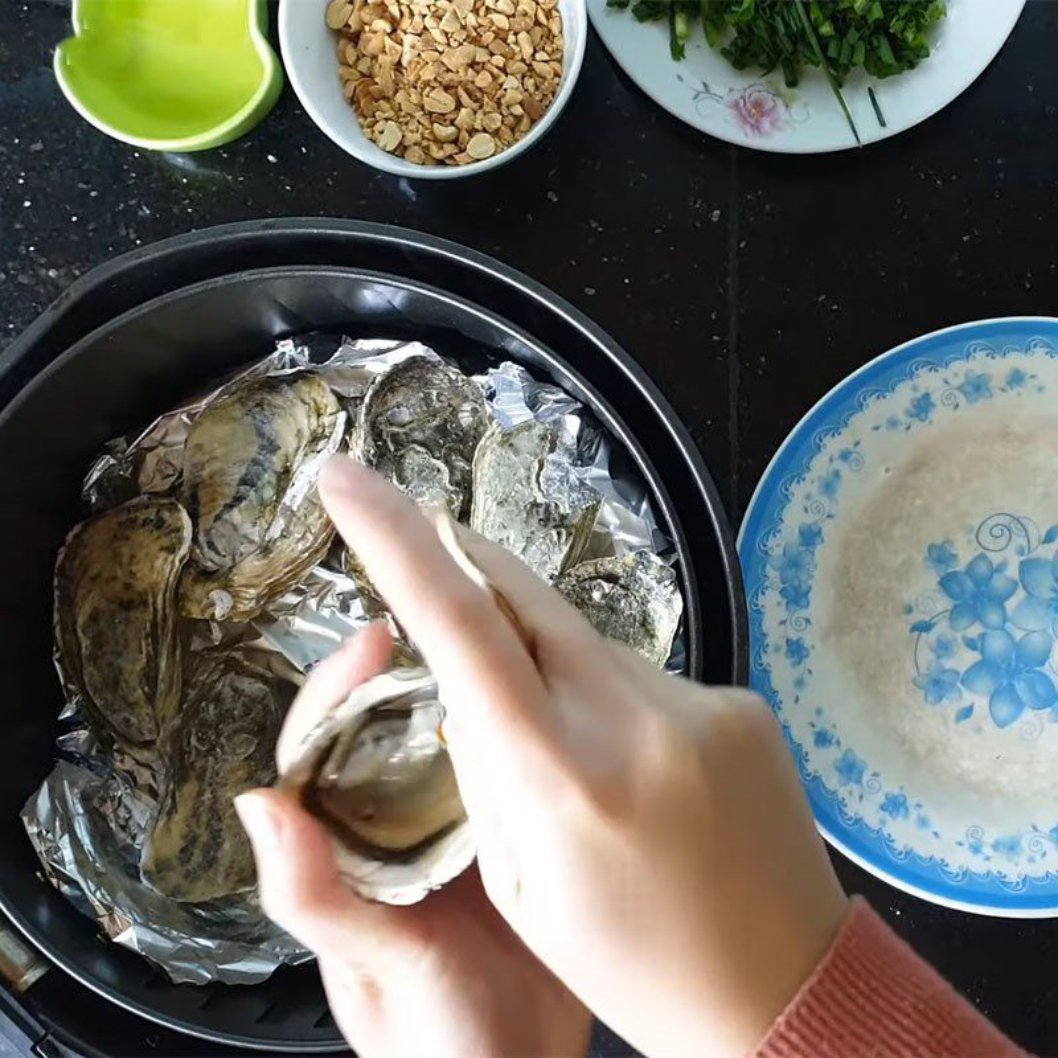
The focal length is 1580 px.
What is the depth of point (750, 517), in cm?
55.5
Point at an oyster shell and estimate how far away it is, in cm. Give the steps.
Location: (124, 615)
Endpoints: (119, 739), (127, 504)
Apparent span = √((127 − 119)² + (739 − 504)²) = 235 px
True span ≈ 7.8 cm
Depth = focal length × true span / apparent span = 1580 × 7.8 / 235 = 52.4 cm
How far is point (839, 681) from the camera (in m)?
0.563
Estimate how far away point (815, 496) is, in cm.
56.0
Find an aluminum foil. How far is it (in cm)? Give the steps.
Location: (287, 636)
Endpoints: (76, 901), (504, 366)
Apparent span = √((504 − 76)² + (901 − 366)²) = 685 px
True span ≈ 22.9 cm
Depth = focal length × true span / apparent span = 1580 × 22.9 / 685 = 52.8 cm
